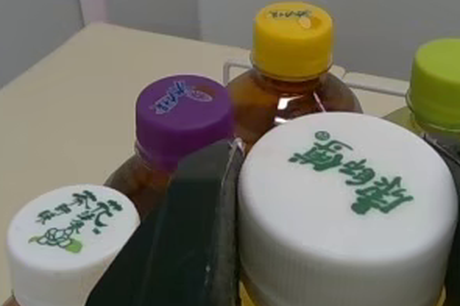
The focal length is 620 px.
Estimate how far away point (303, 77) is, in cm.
23.8
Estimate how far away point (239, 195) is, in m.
0.09
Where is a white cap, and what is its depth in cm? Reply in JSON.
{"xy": [348, 200], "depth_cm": 8.2}
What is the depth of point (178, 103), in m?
0.19
